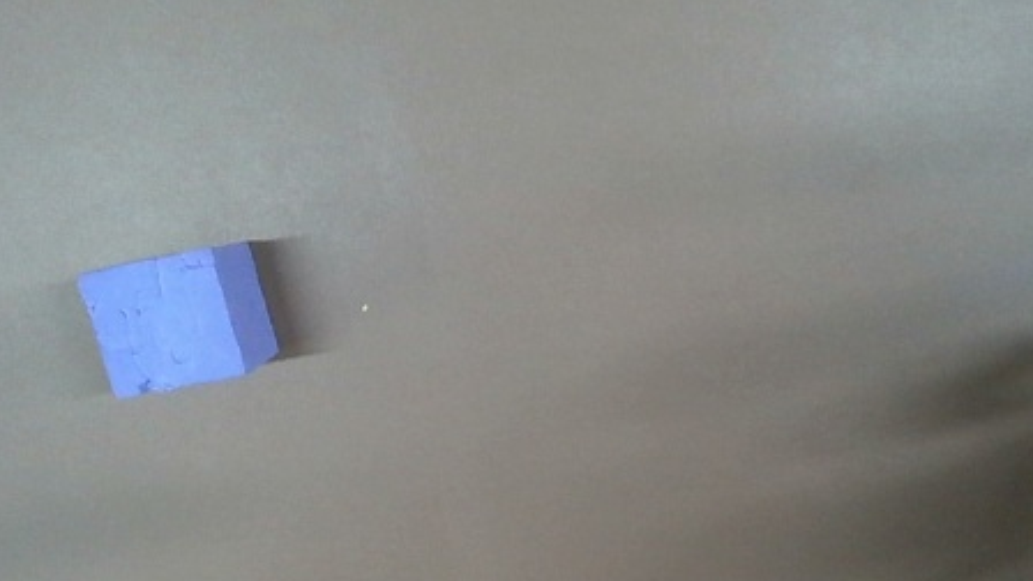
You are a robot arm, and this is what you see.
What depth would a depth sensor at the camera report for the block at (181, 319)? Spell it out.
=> Forty centimetres.
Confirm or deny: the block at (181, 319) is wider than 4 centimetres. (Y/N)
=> Y.
